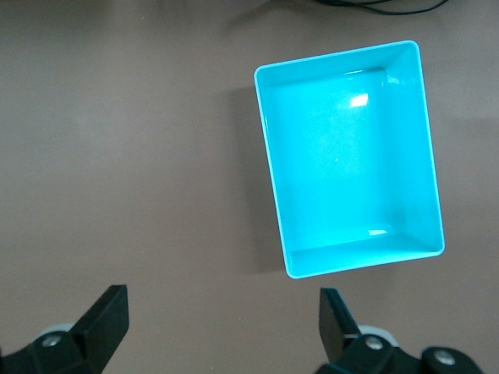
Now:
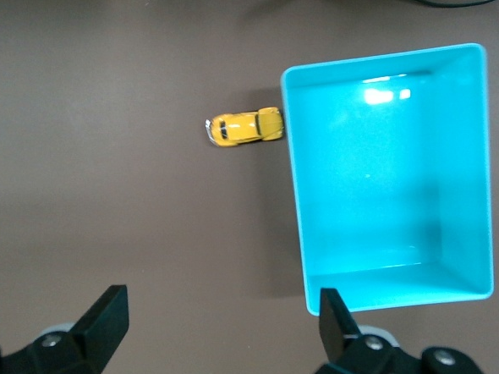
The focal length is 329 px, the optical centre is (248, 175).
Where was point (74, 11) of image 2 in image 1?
[80, 25]
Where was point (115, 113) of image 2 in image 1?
[115, 112]
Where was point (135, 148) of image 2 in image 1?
[134, 141]
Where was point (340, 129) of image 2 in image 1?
[311, 120]
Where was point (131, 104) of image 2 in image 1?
[129, 103]
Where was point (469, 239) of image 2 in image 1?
[422, 208]
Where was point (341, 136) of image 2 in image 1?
[312, 126]
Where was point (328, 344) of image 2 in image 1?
on the gripper
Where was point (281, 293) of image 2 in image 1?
[265, 266]
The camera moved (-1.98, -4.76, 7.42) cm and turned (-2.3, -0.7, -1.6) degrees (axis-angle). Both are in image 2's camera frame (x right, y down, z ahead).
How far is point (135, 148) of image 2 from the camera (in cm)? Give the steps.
In image 1: (134, 141)
Lens distortion: small
With the camera's turn undone = (134, 141) rotated by (2.3, 0.7, 1.6) degrees = (139, 125)
Disparity in y = 125 - 148 = -23 px
Pixels from centre = 125 - 175 = -50 px
Depth = (focal length * move down - pixels from centre * move ahead) / disparity = (329 * (-4.76) - (-50) * 7.42) / (-23) = (-1566.04 - (-371)) / (-23) = -1195.04 / (-23) = 52.0 cm
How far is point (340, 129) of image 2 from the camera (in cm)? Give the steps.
In image 1: (311, 120)
Lens distortion: small
With the camera's turn undone = (311, 120) rotated by (2.3, 0.7, 1.6) degrees = (317, 108)
Disparity in x = 317 - 340 = -23 px
Pixels from centre = 317 - 248 = 69 px
Depth = (focal length * move right - pixels from centre * move ahead) / disparity = (329 * (-1.98) - 69 * 7.42) / (-23) = (-651.42 - 511.98) / (-23) = -1163.4 / (-23) = 50.6 cm
